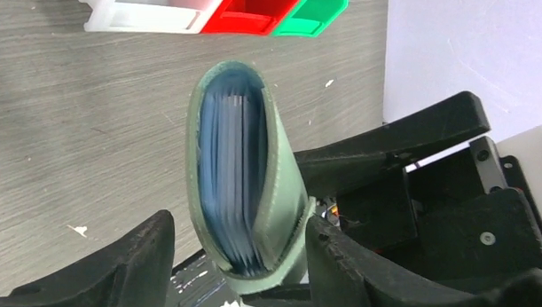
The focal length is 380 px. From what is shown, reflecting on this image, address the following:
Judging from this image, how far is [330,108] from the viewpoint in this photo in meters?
0.723

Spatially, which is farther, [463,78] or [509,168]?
[463,78]

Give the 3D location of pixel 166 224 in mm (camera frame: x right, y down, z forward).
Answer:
(-35, 24, 123)

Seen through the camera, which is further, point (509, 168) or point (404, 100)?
point (404, 100)

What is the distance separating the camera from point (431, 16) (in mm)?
857

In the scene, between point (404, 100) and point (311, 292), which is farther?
point (404, 100)

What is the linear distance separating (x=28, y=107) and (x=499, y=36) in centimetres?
84.7

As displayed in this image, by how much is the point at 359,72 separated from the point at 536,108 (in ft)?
1.170

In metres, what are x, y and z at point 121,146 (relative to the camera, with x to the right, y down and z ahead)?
(-0.146, -0.006, 0.367)

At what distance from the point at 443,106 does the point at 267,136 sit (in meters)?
0.106

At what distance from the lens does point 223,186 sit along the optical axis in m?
0.127

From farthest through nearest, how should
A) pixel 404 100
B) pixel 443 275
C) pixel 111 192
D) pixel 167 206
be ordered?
pixel 404 100 → pixel 167 206 → pixel 111 192 → pixel 443 275

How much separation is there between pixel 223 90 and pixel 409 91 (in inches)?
34.25

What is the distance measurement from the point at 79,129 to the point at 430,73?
0.787m

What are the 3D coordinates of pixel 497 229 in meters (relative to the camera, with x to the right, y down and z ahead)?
(0.099, 0.034, 0.174)

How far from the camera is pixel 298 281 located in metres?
0.173

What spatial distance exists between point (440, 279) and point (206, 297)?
0.379 metres

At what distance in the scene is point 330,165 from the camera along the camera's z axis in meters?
0.199

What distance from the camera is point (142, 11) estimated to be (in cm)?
31.5

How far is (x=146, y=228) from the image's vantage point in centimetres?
11.6

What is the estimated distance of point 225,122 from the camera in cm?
13.3

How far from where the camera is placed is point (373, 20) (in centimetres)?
82.5

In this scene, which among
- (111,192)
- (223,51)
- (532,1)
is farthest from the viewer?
(532,1)
